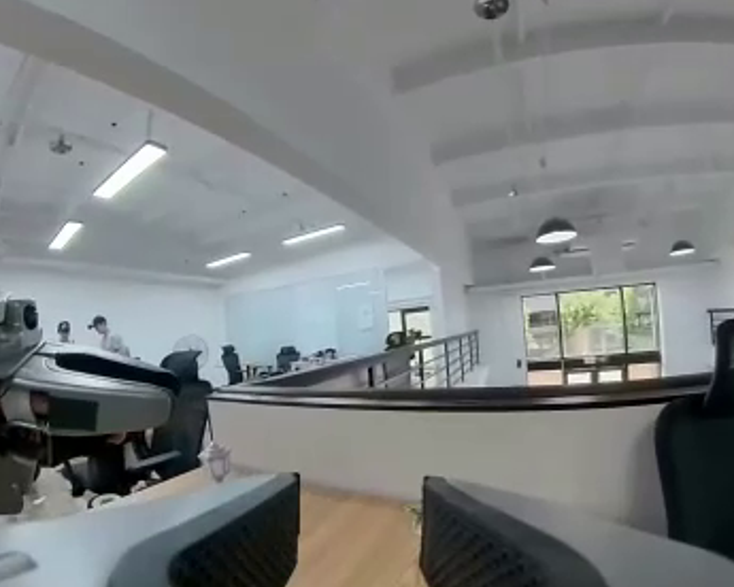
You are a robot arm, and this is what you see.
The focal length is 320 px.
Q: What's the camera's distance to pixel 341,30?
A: 241.1 centimetres.
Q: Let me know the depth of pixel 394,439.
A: 74.7 centimetres.
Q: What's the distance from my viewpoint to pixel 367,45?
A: 262.5 centimetres.
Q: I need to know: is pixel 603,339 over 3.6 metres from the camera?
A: Yes.
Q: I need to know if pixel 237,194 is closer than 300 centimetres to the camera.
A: No.
